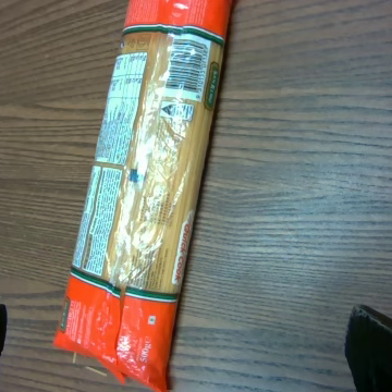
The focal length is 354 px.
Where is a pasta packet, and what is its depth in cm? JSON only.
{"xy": [149, 196], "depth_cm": 23.8}
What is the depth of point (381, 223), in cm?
21.2
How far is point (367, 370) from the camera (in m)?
0.084
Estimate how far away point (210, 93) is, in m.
0.246
